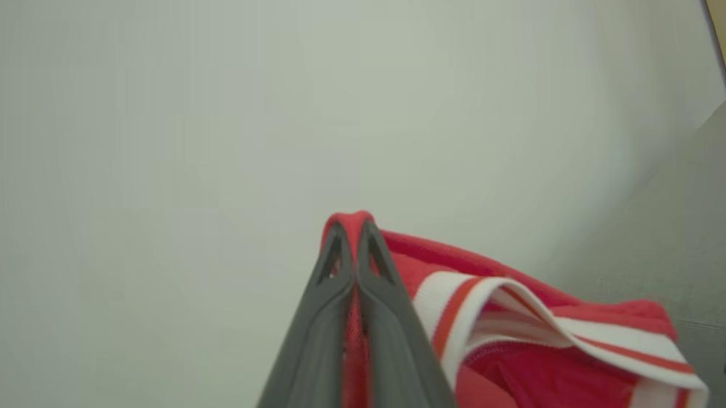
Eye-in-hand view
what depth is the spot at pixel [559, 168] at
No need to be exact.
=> Approximately 93 centimeters
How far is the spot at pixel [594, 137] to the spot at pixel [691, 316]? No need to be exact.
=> Approximately 68 centimeters
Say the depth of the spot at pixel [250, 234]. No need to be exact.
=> Approximately 64 centimeters
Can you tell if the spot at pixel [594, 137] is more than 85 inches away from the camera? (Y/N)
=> N
